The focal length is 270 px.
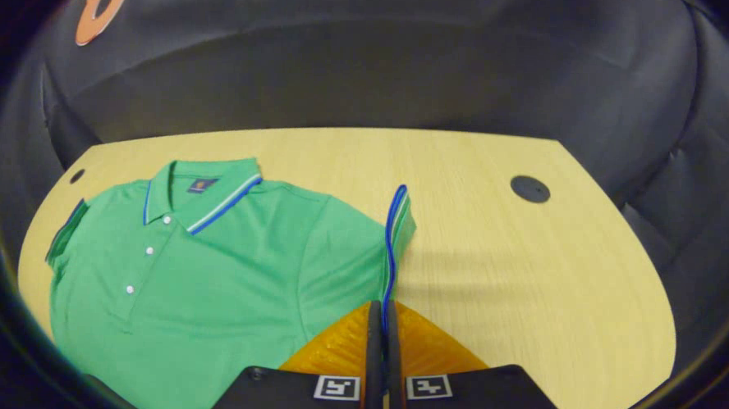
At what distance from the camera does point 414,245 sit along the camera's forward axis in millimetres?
218

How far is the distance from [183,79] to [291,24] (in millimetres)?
220

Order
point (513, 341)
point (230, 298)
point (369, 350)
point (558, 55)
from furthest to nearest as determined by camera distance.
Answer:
1. point (558, 55)
2. point (230, 298)
3. point (513, 341)
4. point (369, 350)

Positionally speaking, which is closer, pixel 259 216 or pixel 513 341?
pixel 513 341

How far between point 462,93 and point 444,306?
323 millimetres

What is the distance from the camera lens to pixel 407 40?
275 millimetres

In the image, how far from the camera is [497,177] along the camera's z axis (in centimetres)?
28.9

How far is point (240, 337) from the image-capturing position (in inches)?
5.66

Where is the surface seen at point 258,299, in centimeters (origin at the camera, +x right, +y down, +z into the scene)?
(-7.9, 8.0, 17.1)

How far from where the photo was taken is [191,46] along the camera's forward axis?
0.882 feet

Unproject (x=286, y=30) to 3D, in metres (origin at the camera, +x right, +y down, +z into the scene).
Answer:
(-0.110, -0.260, 0.267)

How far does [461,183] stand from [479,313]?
6.65 inches

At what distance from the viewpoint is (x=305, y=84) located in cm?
33.7

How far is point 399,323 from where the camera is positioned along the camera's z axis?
11.7cm

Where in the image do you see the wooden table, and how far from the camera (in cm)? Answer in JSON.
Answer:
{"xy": [510, 274], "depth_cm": 18.8}

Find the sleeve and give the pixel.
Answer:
(391, 234)

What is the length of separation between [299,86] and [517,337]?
0.415m

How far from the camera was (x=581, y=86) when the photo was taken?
0.893 feet

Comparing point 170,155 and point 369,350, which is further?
point 170,155
